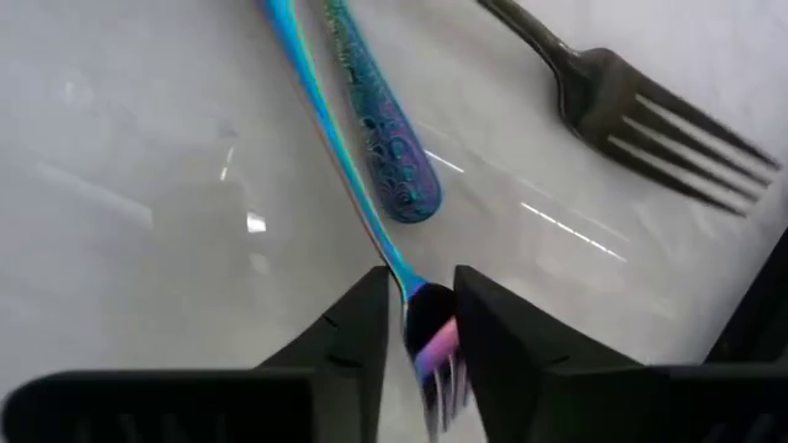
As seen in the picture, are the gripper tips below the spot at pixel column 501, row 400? No
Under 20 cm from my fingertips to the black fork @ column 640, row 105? Yes
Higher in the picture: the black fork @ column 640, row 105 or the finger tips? The black fork @ column 640, row 105
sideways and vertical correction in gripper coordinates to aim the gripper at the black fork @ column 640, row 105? 7.1 cm to the right and 4.5 cm up
